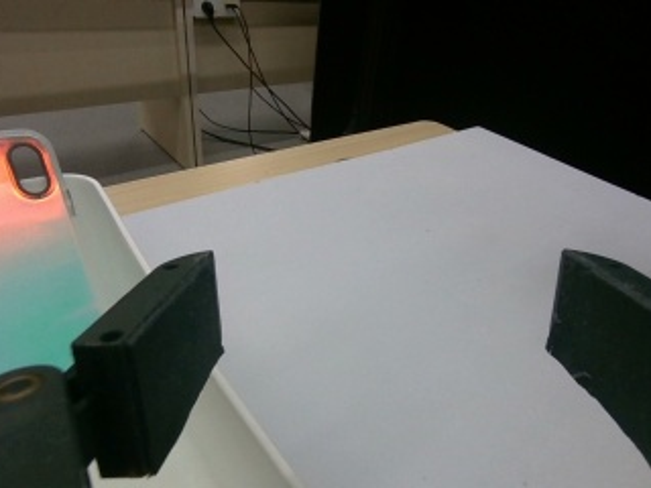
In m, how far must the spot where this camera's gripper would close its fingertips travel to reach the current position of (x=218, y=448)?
0.118

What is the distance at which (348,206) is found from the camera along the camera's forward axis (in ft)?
1.476

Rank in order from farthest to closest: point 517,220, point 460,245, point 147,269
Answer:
point 517,220, point 460,245, point 147,269

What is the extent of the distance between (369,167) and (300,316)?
10.48 inches

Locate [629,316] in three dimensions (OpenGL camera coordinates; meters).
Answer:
(0.053, -0.013, -0.073)

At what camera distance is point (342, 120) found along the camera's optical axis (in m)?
1.618

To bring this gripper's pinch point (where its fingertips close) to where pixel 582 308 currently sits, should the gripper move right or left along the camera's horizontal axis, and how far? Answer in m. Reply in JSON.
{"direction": "right", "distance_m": 0.036}

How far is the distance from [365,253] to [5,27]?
1428 millimetres

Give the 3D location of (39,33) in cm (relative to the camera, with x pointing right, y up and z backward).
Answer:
(-83.2, 61.6, -133.2)

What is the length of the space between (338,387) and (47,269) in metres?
0.188

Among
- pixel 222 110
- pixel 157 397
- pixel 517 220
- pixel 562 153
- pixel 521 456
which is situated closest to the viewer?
pixel 157 397

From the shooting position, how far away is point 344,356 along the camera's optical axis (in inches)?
11.44

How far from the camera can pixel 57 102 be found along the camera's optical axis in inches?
57.44

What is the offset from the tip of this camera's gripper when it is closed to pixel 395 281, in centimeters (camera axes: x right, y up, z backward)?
(4.2, -2.3, -24.7)

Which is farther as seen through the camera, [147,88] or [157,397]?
[147,88]

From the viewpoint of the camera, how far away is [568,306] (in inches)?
3.59

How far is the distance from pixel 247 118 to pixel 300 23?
578 millimetres

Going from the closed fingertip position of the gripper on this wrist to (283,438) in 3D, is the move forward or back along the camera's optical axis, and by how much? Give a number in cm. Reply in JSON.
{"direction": "forward", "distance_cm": 12.8}

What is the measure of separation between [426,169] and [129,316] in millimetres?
507

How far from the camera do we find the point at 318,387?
26.9cm

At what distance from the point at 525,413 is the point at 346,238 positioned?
0.204 m

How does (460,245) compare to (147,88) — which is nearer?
(460,245)

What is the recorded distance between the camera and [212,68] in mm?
1677

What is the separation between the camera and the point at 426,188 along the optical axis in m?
0.501

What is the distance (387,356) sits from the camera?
294mm

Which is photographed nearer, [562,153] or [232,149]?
[562,153]

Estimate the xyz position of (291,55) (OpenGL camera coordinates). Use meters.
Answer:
(-0.136, 0.781, -1.838)
